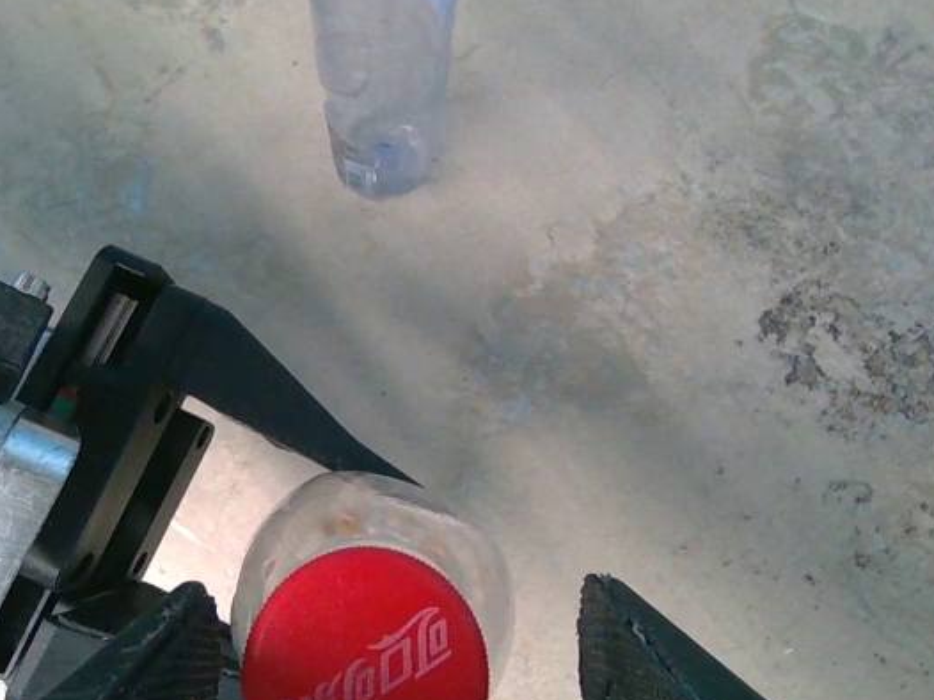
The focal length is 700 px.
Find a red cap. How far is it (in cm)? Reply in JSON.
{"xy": [366, 654], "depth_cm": 8.1}
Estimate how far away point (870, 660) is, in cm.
31.1
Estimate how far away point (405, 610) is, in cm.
8.3
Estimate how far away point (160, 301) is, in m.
0.156
